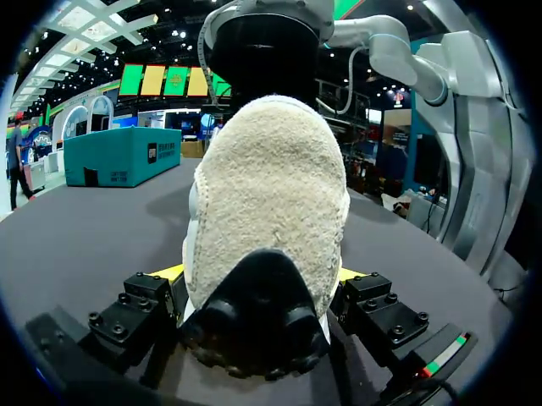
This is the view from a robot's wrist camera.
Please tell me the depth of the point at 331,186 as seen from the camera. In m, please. I'd say 0.071 m.
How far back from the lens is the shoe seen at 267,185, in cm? 6.7 cm, roughly.
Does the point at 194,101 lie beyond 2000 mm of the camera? Yes
